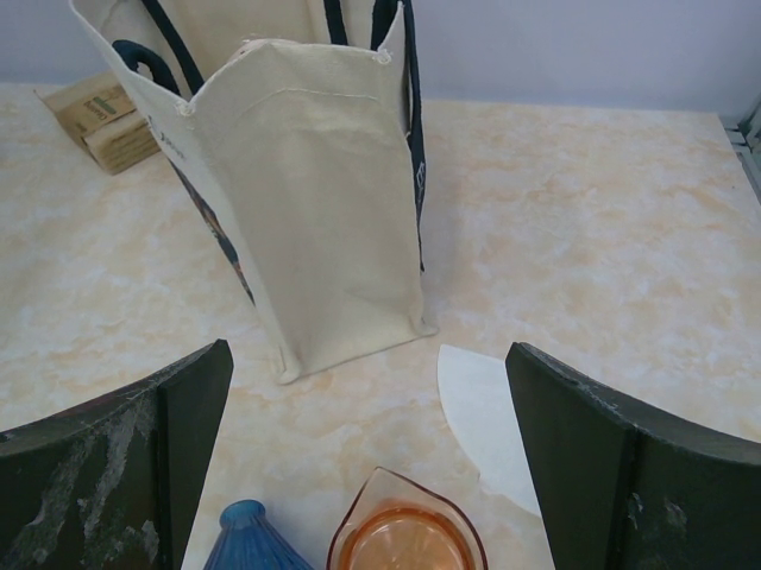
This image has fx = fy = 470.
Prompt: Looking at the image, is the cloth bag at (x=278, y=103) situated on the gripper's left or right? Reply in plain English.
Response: Left, that's it.

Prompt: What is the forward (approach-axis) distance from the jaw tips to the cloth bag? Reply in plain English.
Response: 16.5 centimeters.

